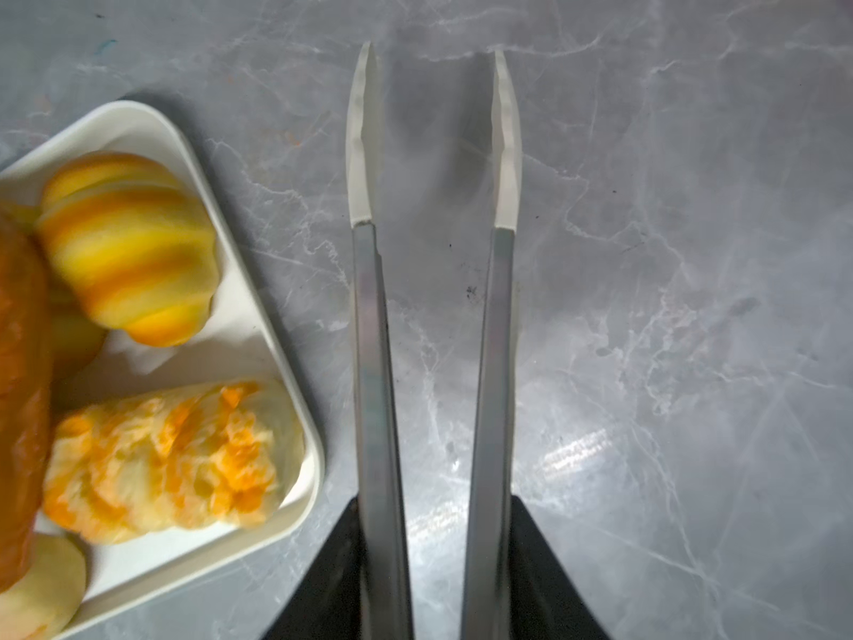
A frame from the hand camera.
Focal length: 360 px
To get my fingers lined up with the tray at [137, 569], which way and how far do I move sideways (mm)? Leave out the unit. Use signs: + is right.
=> -165
Relative to my fingertips, how far to the side is the croissant at [191, 456] (mm)? Leave out the unit. Use signs: + is right.
=> -95
Homework: in the wrist camera image, how far above or below the gripper axis is the tray (mm)? Leave out the unit. Use signs: + is down.
=> 125
What is the projected distance from the fingertips to the croissant at [191, 456] along the approach direction (mm)? Leave out the unit.
=> 42
If the hand keeps moving straight where it points, how far until the fingertips are level with the tray (mm)? Leave out the unit.
=> 58
